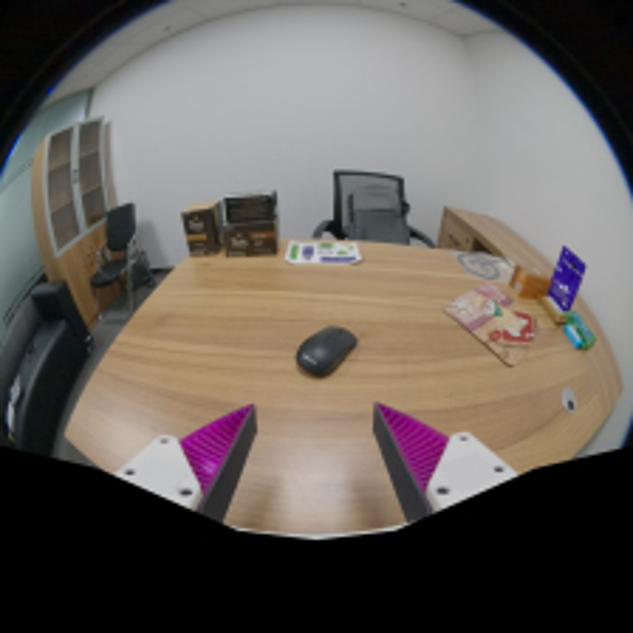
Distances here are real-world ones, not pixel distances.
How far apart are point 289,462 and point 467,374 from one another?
0.993ft

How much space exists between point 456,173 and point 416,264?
1.409 meters

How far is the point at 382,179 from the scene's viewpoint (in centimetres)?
123.9

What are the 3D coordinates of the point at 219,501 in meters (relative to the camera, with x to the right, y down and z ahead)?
(-0.040, 0.075, 0.072)

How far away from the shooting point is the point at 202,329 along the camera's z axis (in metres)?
0.422

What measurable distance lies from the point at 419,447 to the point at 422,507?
0.043 m

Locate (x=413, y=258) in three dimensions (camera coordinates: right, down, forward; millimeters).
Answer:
(278, -163, 659)

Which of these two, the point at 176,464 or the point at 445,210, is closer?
the point at 176,464

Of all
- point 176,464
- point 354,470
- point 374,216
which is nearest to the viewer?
point 176,464

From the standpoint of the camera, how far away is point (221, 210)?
2.103ft

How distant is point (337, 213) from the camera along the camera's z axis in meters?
1.305

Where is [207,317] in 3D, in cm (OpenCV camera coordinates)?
(-21.2, 0.5, 44.8)

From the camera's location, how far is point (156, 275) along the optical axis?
79.72 inches

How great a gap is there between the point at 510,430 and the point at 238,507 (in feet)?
1.256

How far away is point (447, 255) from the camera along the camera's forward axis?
69.0 centimetres

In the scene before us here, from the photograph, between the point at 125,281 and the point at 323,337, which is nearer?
the point at 323,337

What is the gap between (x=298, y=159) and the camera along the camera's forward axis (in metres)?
1.457

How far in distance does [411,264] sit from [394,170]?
1240 millimetres

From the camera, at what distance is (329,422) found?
29.2 centimetres

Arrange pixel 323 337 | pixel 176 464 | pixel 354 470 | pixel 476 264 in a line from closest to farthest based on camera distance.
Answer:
pixel 176 464 < pixel 354 470 < pixel 323 337 < pixel 476 264

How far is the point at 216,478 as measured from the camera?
0.248ft

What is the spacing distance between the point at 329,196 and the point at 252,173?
0.579 metres

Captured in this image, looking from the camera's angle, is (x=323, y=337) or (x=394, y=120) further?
(x=394, y=120)
